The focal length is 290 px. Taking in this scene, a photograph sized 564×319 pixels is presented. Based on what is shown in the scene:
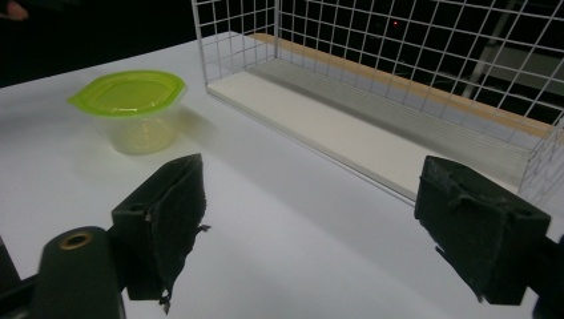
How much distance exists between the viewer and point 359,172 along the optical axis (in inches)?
11.96

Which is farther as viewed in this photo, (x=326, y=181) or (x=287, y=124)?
(x=287, y=124)

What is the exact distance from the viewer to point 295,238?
0.805ft

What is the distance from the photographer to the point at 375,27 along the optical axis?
21.54 inches

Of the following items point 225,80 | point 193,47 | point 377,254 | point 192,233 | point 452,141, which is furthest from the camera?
point 193,47

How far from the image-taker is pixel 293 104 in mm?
393

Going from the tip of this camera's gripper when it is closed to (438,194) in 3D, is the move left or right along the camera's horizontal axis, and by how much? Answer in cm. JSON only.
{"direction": "right", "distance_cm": 3.8}

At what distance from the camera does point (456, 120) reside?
1.262ft

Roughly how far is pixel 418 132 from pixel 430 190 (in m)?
0.289

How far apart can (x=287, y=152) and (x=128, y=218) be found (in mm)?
275

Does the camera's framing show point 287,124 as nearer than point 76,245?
No

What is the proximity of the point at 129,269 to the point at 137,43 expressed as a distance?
2.206 feet

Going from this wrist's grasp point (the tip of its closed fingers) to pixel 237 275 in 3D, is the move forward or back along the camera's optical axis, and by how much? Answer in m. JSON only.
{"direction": "forward", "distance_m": 0.106}

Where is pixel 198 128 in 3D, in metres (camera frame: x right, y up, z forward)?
(-0.104, 0.039, 0.366)

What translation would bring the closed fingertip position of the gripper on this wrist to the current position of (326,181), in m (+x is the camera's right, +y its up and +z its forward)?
(0.038, -0.017, 0.188)

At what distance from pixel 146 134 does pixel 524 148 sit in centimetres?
42.5

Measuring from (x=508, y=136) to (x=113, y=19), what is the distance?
700 mm

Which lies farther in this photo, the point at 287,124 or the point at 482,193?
the point at 287,124

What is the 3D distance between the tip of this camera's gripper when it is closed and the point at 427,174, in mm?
43

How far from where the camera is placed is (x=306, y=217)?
0.263 meters

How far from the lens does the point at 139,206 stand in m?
0.067

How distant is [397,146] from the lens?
0.327 m

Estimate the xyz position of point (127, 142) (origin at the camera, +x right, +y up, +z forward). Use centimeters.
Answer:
(-16.4, 1.7, 30.6)

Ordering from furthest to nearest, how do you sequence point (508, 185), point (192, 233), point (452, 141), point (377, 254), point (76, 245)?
point (452, 141), point (508, 185), point (377, 254), point (192, 233), point (76, 245)

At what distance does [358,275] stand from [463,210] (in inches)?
6.54

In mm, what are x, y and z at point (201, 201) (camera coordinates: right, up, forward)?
(-26, -14, 94)

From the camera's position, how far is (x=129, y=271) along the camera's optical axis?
6.8 centimetres
